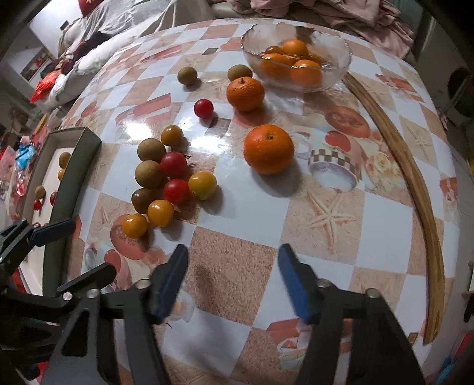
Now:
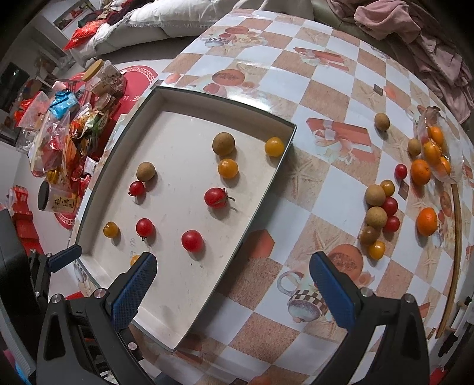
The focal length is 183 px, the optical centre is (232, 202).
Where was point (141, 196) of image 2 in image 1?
[39, 209]
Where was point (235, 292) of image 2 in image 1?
[69, 269]
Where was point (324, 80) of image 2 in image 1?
[147, 75]
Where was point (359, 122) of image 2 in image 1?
[164, 91]
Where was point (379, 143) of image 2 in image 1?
[182, 97]
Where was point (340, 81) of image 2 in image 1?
[163, 67]
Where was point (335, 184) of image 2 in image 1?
[121, 159]
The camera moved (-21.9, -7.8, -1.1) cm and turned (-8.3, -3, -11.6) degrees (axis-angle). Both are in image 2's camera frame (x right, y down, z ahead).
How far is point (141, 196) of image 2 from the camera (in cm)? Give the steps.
Same point in image 1: (39, 209)
Lens distortion: too large to triangulate
Depth by eye ≈ 21.6 cm
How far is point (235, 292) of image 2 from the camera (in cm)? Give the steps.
Same point in image 1: (69, 269)
Lens distortion: too large to triangulate
Depth by eye ≈ 18.3 cm
